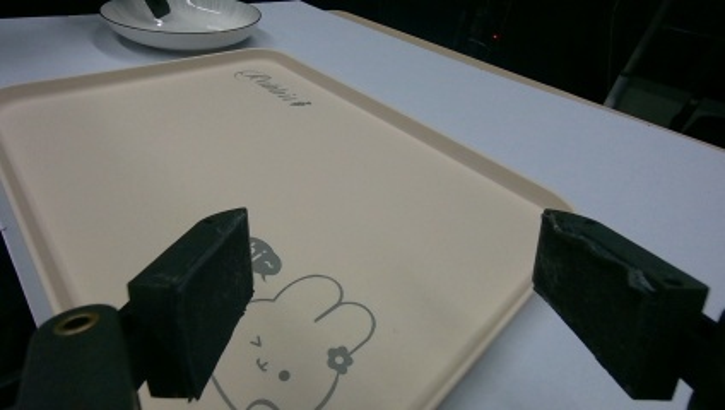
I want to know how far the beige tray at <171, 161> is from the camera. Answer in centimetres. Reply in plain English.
Seen from the camera, the beige tray at <171, 161> lies at a depth of 25.5 centimetres.

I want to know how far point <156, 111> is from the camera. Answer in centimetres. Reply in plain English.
Seen from the camera, point <156, 111> lies at a depth of 30.6 centimetres.

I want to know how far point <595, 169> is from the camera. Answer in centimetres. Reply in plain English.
Seen from the camera, point <595, 169> lies at a depth of 31.4 centimetres.

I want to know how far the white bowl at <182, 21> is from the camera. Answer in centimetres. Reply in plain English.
Seen from the camera, the white bowl at <182, 21> lies at a depth of 50.7 centimetres.

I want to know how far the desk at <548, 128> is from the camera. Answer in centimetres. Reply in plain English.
Seen from the camera, the desk at <548, 128> lies at a depth of 36.8 centimetres.

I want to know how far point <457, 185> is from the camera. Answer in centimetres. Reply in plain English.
Seen from the camera, point <457, 185> lies at a depth of 26.9 centimetres.

